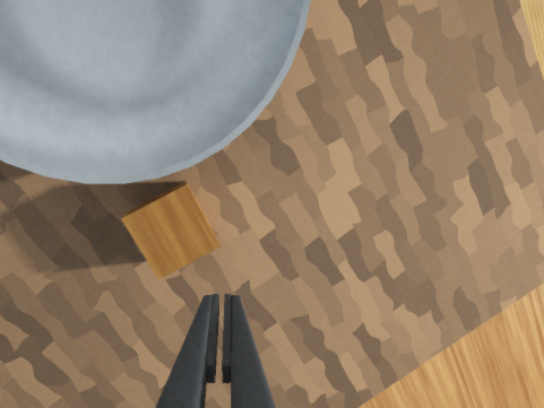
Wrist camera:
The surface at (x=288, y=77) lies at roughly 0.179 m from the camera.
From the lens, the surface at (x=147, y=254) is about 0.136 m away.
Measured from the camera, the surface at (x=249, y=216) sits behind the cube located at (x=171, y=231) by 0.044 m.
